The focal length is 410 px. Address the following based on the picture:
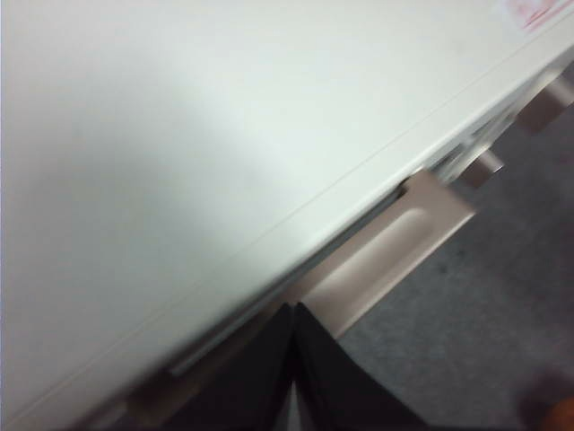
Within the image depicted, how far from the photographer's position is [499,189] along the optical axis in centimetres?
39.6

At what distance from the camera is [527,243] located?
1.228 ft

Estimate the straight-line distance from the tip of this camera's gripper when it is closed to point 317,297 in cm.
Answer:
1.7

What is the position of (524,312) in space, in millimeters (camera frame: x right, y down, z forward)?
(195, 81, 347)

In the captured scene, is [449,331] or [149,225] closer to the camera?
[149,225]

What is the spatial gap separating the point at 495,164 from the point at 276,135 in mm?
224

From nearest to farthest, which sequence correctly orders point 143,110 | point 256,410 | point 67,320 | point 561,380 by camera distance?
point 256,410 < point 67,320 < point 143,110 < point 561,380

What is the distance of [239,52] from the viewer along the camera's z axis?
0.132 metres

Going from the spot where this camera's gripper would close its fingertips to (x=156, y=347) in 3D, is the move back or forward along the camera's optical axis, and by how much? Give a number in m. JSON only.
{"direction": "back", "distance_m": 0.021}

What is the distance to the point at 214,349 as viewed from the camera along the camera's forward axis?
125mm

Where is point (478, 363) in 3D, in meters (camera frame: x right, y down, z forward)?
(0.147, 0.117, 0.325)

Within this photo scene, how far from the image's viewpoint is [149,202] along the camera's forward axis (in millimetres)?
114

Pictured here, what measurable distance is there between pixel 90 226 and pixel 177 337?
0.124 ft

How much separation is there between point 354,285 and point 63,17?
0.417 ft

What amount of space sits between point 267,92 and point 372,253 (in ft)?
0.218

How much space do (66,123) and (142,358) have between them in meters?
0.070

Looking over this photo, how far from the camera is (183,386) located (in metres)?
0.121

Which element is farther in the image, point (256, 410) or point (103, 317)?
point (103, 317)

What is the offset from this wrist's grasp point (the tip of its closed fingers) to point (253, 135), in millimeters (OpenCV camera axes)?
(-13, -54, 1)

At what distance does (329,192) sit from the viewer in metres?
0.123

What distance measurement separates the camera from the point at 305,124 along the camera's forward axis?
129mm

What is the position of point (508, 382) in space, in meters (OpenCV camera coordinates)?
(0.169, 0.131, 0.321)

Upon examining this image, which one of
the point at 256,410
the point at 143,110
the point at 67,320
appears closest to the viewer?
the point at 256,410

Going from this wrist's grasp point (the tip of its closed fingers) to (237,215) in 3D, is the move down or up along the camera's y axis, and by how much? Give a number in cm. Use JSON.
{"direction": "up", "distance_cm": 3.0}

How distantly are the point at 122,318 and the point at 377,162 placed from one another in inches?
3.37

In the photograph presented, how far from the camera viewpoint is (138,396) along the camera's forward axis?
11.5cm

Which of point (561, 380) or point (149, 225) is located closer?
point (149, 225)
